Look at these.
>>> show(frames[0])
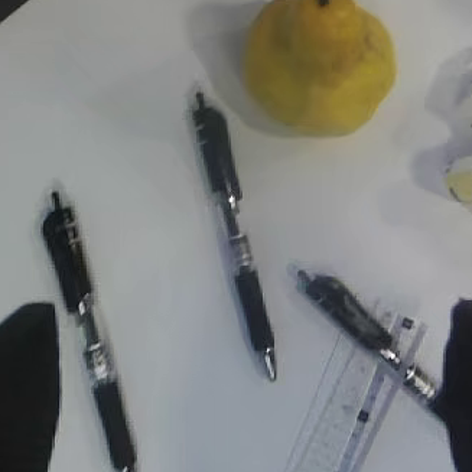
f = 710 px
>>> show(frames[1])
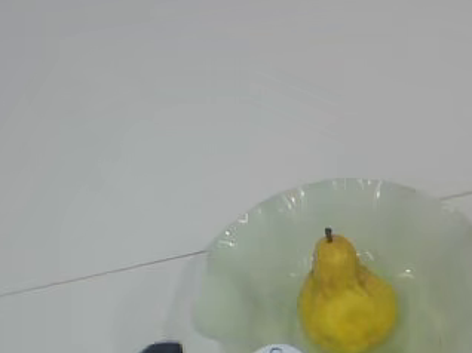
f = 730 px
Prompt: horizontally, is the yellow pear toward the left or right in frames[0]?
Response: right

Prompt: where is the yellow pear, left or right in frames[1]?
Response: right

